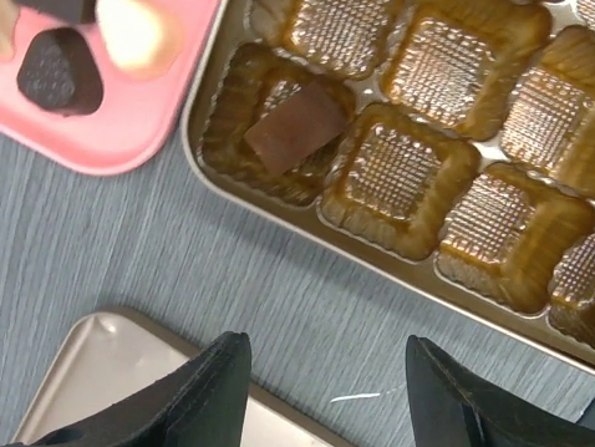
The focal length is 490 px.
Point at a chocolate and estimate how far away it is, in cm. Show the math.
Position in the image: (57, 75)
Edges: (60, 29), (60, 113)
Size in the image = 113 - 29 = 84 px
Physical size: about 3.1 cm
Distance = focal length * physical size / size in the image = 490 * 3.1 / 84 = 18.1 cm
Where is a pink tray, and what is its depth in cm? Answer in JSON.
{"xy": [110, 141], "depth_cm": 20.5}
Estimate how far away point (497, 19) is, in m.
0.171
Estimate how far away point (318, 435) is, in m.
0.238
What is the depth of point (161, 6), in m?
0.185
